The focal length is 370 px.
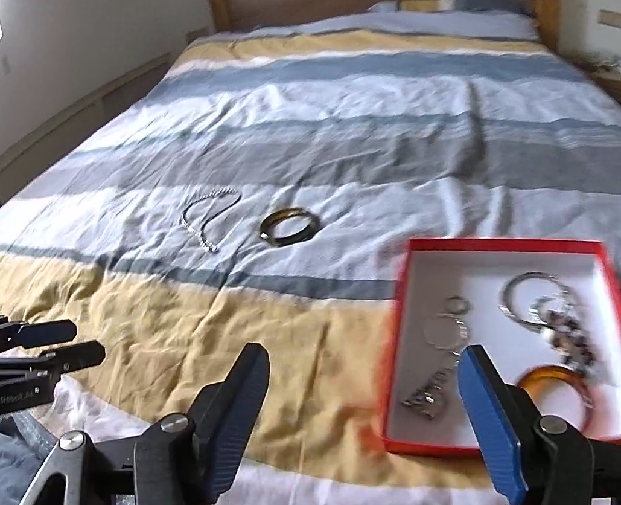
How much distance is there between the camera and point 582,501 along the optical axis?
41 millimetres

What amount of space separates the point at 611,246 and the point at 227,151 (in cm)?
66.2

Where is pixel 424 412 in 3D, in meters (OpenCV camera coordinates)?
(0.087, 0.127, 0.264)

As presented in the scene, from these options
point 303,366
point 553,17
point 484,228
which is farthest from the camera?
point 553,17

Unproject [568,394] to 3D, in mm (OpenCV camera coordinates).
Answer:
(206, 118, 234)

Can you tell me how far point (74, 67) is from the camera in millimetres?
1480

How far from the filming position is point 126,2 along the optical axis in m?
1.645

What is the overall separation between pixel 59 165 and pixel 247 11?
1377 mm

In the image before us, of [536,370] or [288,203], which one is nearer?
[536,370]

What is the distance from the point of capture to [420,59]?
104.4 centimetres

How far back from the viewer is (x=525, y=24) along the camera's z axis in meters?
1.154

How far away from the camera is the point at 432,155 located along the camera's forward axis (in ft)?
1.745

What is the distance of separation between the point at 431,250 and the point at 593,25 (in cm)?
190.6

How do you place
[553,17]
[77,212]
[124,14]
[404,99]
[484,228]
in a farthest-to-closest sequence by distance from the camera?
[124,14]
[553,17]
[404,99]
[77,212]
[484,228]

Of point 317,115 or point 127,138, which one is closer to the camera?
point 317,115

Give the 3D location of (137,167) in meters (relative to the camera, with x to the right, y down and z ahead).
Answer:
(-0.393, -0.189, 0.761)

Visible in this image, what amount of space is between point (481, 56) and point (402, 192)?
89.6 centimetres

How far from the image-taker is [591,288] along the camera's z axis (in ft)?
0.962

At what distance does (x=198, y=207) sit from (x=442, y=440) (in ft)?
1.536

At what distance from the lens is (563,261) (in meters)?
0.314

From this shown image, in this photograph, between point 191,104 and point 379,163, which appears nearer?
point 379,163

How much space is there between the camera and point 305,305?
1.228 ft

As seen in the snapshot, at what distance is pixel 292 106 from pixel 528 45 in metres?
0.993
